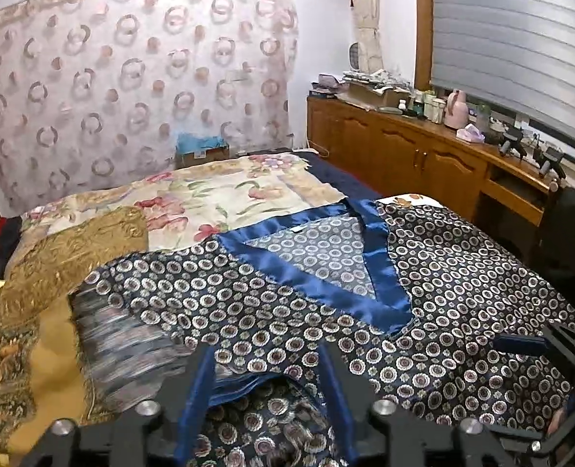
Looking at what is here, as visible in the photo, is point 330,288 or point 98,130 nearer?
point 330,288

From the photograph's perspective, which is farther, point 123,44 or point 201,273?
point 123,44

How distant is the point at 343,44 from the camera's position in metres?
2.13

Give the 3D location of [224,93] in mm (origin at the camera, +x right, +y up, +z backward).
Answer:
(-427, 1009, -1930)

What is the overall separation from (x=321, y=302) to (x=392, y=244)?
0.496 feet

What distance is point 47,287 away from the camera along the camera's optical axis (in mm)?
243

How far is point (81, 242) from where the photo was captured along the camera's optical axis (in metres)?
0.29

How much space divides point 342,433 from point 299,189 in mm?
1169

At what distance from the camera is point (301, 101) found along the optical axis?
224.5 cm

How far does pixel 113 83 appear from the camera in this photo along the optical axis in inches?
59.76

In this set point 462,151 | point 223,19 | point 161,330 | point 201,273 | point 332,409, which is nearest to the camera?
point 332,409

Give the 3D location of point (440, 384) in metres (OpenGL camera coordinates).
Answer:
(0.139, -0.128, -0.216)

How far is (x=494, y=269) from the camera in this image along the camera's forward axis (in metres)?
0.35

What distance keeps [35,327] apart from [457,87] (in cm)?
219.5

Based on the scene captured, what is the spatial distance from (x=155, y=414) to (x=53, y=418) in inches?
7.17

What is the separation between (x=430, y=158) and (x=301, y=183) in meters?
0.74

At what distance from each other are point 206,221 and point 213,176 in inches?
16.20

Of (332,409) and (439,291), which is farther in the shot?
(439,291)

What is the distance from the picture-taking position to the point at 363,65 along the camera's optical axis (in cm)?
192.9

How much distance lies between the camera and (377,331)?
0.898 feet

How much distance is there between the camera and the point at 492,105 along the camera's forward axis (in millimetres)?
1381

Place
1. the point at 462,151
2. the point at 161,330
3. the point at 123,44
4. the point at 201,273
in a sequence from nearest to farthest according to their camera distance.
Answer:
1. the point at 161,330
2. the point at 201,273
3. the point at 462,151
4. the point at 123,44

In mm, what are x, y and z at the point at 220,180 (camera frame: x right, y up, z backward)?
(-290, 235, -1279)
